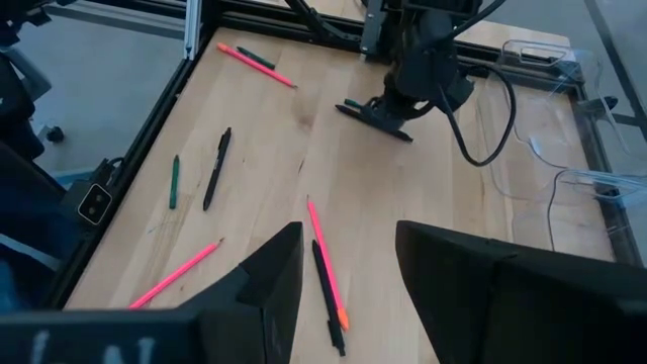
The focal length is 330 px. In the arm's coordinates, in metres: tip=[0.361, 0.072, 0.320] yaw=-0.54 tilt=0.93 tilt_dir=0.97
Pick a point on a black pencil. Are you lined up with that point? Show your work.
Black pencil: pixel (334, 323)
Where the gripper would land if lowered vertically: (314, 346)
Offset right in the image ≈ 0.023 m
Offset up in the image ≈ 0.026 m
Image right, in the arm's axes = (cos(yaw), sin(yaw)) = (cos(-0.54), sin(-0.54)) = (0.858, -0.514)
Image up, in the arm's axes = (-sin(yaw), cos(yaw)) = (0.514, 0.858)
Move = offset right * image right + offset up * image up = 0.023 * (0.858, -0.514) + 0.026 * (0.514, 0.858) = (0.033, 0.010) m
Target = tip + move = (0.361, 0.072) + (0.033, 0.010) = (0.394, 0.082) m
Length of the move = sqrt(0.033^2 + 0.010^2) = 0.034 m
Lined up (within 0.02 m)? 0.034 >= 0.02, so no
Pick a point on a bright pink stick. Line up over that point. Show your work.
Bright pink stick: pixel (212, 247)
Where the gripper would land if lowered vertically: (314, 346)
Offset right in the image ≈ -0.136 m
Offset up in the image ≈ 0.117 m
Image right, in the arm's axes = (cos(yaw), sin(yaw)) = (cos(-0.54), sin(-0.54)) = (0.858, -0.514)
Image up, in the arm's axes = (-sin(yaw), cos(yaw)) = (0.514, 0.858)
Move = offset right * image right + offset up * image up = -0.136 * (0.858, -0.514) + 0.117 * (0.514, 0.858) = (-0.057, 0.170) m
Target = tip + move = (0.361, 0.072) + (-0.057, 0.170) = (0.304, 0.242) m
Length of the move = sqrt((-0.057)^2 + 0.170^2) = 0.179 m
Already lined up (within 0.02 m)? 0.179 >= 0.02, so no
